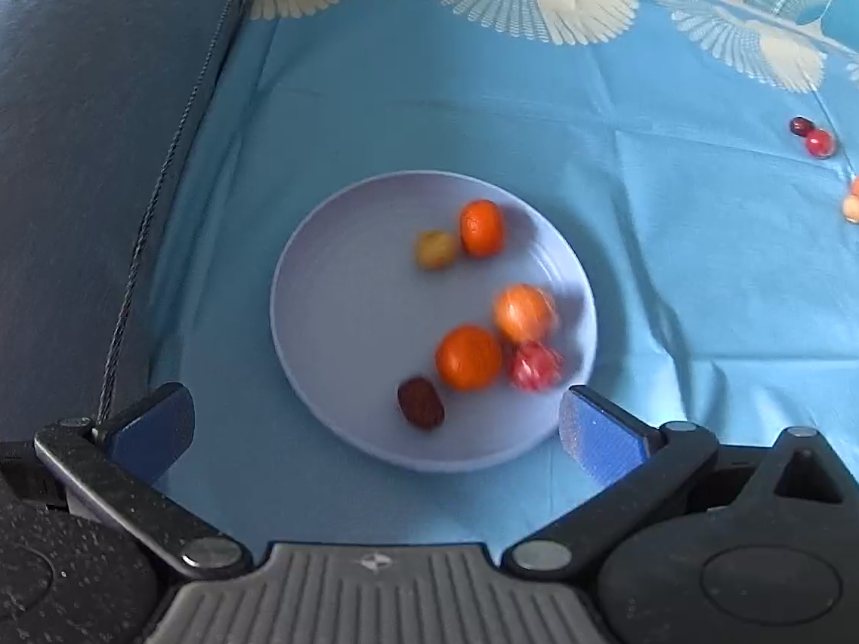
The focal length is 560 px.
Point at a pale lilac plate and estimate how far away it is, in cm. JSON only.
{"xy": [322, 294], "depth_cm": 33.5}
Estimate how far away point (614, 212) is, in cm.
40.0
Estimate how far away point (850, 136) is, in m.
0.473
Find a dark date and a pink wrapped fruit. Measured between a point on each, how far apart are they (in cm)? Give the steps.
Dark date: pixel (421, 403), depth ≈ 29.7 cm
Pink wrapped fruit: pixel (537, 365), depth ≈ 30.4 cm
Offset in the image plane ≈ 6.8 cm
Depth offset = 30.4 - 29.7 = 0.7 cm
Straight-line distance = √(offset in the image plane² + depth offset²) = √(6.8² + 0.7²) = 6.8 cm
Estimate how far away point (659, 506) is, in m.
0.070
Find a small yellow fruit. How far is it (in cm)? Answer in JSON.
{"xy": [437, 250], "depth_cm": 35.1}
